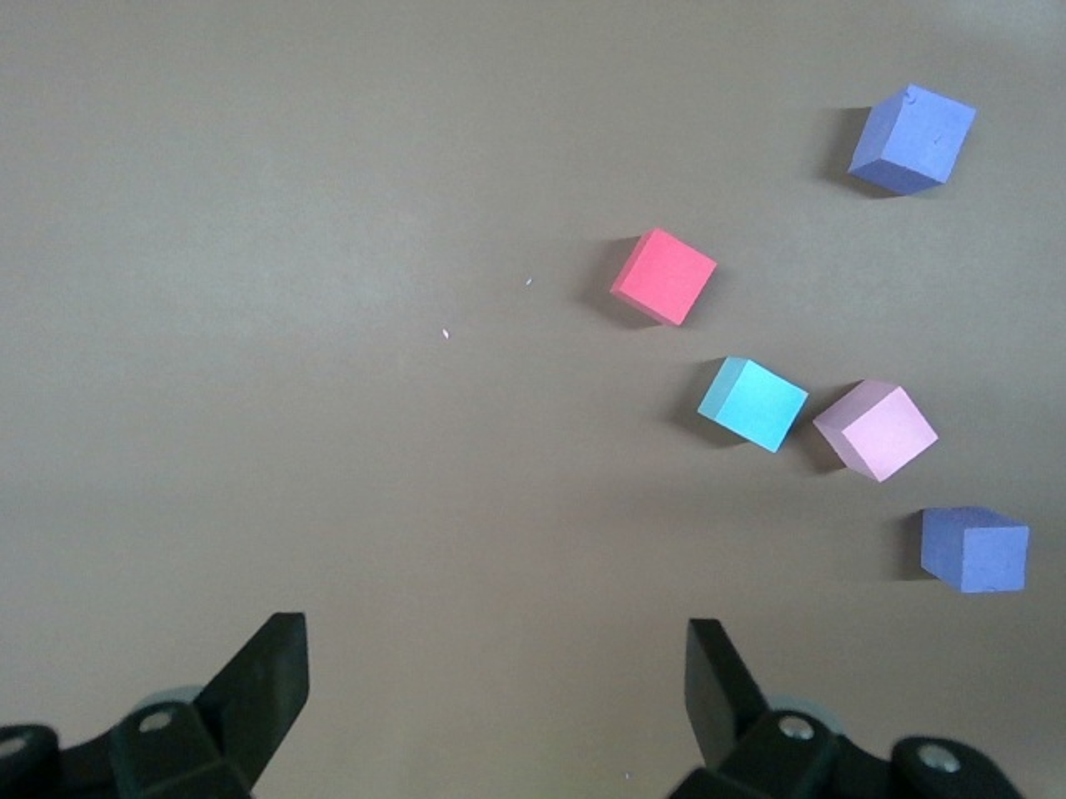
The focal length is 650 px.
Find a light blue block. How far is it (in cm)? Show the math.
Pixel: (750, 400)
Endpoints: (714, 381), (792, 423)
Size in pixels = sqrt((792 - 714)^2 + (423 - 381)^2) = 89 px
Actual size: about 7.5 cm
Distance = focal length * actual size / size in pixels = 650 * 7.5 / 89 = 54.8 cm
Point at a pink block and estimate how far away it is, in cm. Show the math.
Pixel: (663, 275)
Endpoints: (643, 310), (683, 243)
Size in pixels = sqrt((683 - 643)^2 + (310 - 243)^2) = 78 px
Actual size: about 6.4 cm
Distance = focal length * actual size / size in pixels = 650 * 6.4 / 78 = 53.3 cm
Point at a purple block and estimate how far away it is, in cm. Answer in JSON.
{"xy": [975, 548], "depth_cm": 55.8}
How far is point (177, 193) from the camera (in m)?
0.57
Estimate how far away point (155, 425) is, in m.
0.60
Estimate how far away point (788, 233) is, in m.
0.59
